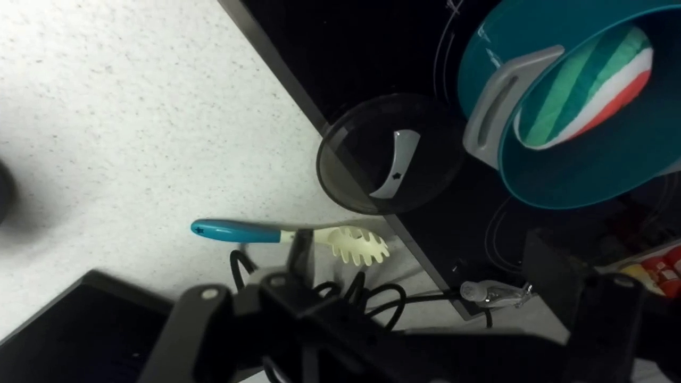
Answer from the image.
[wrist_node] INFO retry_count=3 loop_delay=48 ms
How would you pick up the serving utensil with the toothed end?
Grip it by its teal handle.
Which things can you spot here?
I can spot a teal pot, a striped cloth-like item, a dark see-through lid, a pasta server, a black cooktop, a speckled counter and some black cables.
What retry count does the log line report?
The log line reports a retry count of 3.
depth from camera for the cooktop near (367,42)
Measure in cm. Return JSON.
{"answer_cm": 23.0}
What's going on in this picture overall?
The camera looks down at a speckled white counter beside a black cooktop, with a teal pot holding a striped, cloth-like item. A dark see-through lid and a pasta server with a teal handle lie nearby. Black gripper parts and cables show along the bottom edge.
